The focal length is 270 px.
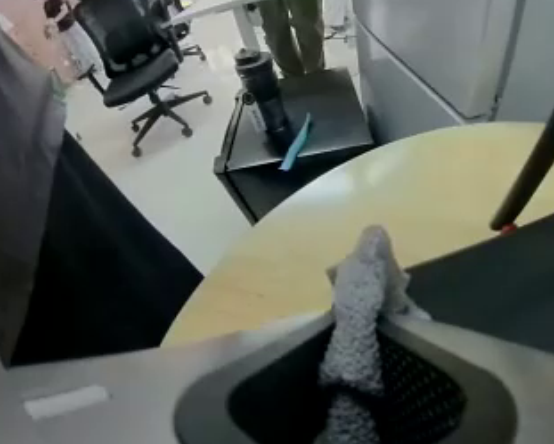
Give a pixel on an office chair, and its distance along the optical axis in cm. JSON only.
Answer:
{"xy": [139, 54], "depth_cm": 166.6}

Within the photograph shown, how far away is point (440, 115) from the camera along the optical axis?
30.6 cm

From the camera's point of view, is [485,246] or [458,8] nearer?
[485,246]

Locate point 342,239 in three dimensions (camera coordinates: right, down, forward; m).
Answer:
(0.047, 0.014, 0.191)

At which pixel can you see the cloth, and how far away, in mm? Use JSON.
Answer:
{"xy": [350, 380], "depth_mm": 88}

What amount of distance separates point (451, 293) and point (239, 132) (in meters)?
0.68

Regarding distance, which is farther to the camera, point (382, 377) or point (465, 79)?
point (465, 79)

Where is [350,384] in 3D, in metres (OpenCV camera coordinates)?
(0.023, 0.058, 0.088)

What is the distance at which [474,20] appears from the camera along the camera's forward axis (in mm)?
167

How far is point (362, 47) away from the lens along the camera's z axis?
0.56 m

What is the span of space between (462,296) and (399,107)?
1.509ft

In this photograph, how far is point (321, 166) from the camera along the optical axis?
1.988 ft

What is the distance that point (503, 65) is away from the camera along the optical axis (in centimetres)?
19.0

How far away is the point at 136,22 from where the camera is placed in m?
1.52

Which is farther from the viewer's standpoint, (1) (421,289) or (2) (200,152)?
(2) (200,152)

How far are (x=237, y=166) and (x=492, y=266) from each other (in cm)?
58.2

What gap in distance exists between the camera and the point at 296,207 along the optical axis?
0.22 metres

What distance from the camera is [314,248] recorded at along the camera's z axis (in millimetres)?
195

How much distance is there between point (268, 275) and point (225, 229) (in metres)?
1.07
